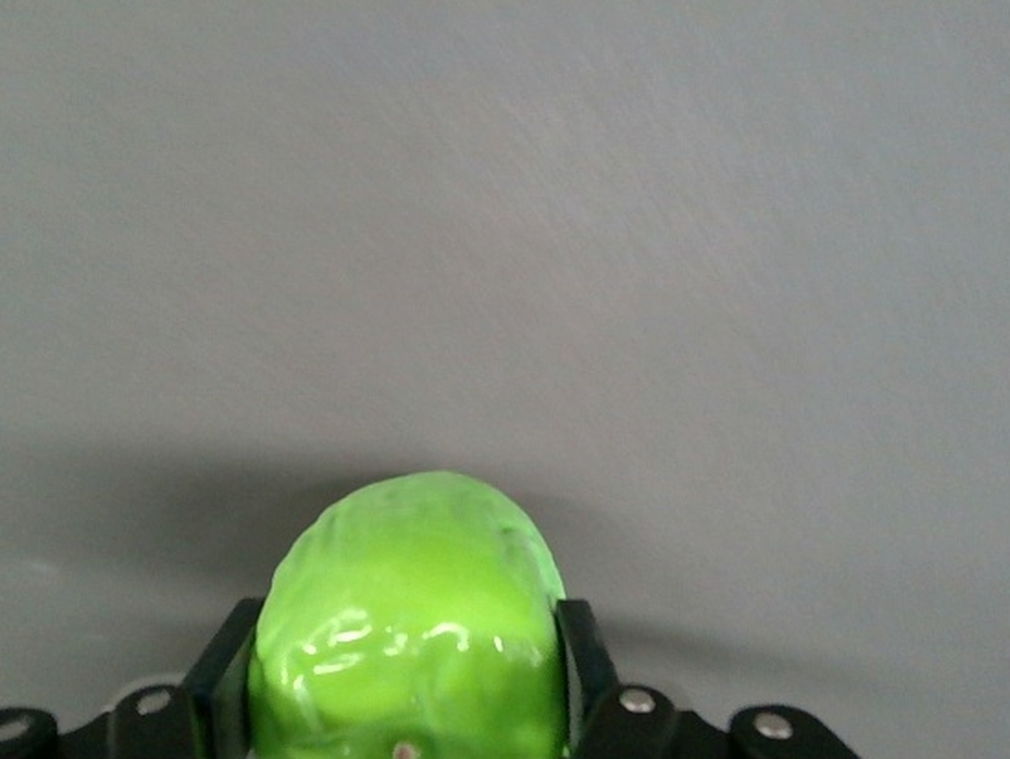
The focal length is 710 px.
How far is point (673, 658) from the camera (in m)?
0.210
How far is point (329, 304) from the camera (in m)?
0.204
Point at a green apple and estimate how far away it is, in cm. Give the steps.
Location: (410, 704)
Endpoints: (256, 650), (559, 650)
Span in the image = 559 − 256 = 303 px
True span ≈ 5.5 cm
Distance from the camera = focal length × true span / span in the image = 710 × 5.5 / 303 = 12.9 cm
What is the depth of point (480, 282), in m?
0.202
